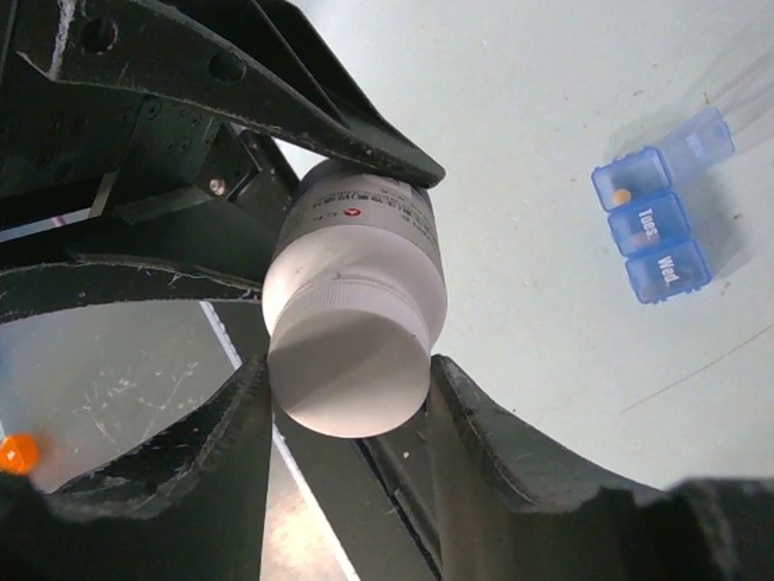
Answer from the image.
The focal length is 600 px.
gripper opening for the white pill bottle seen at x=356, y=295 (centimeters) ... 4.9
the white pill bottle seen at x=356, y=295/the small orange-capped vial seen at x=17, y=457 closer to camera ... white pill bottle
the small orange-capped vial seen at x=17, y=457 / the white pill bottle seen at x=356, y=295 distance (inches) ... 25.4
